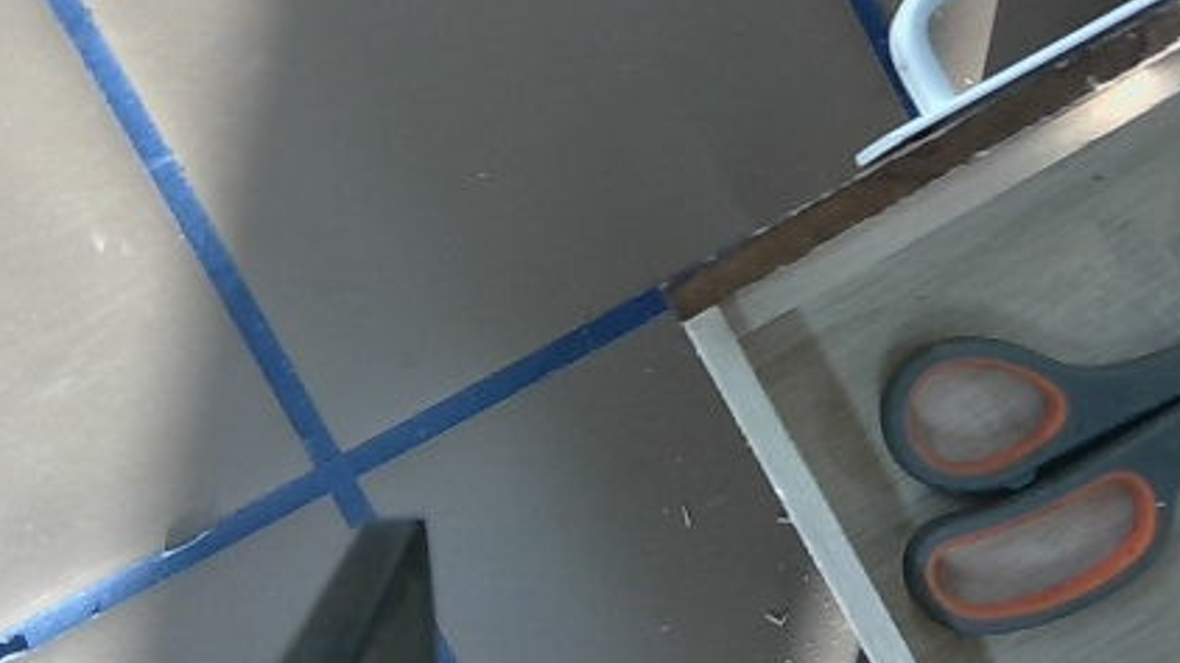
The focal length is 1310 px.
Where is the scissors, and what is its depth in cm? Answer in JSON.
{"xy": [982, 412], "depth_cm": 35.8}
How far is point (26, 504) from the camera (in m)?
0.445
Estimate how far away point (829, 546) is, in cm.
32.2
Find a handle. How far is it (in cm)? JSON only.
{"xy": [1022, 563], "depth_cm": 35.5}
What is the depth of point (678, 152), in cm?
46.1
